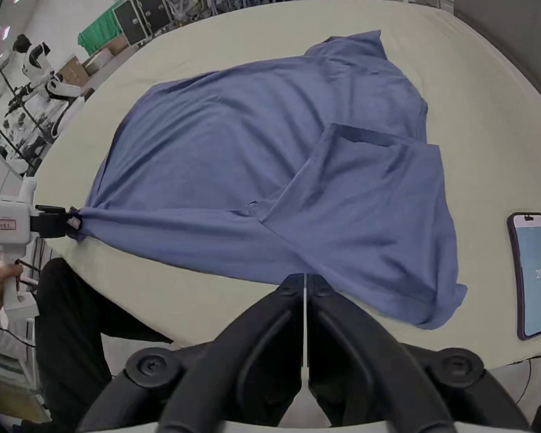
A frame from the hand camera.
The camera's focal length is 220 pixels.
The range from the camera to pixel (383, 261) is 19 cm.
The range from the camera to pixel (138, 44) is 375 cm.
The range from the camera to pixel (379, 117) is 28 cm.
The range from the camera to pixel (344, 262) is 20 cm.
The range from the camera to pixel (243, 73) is 43 cm.
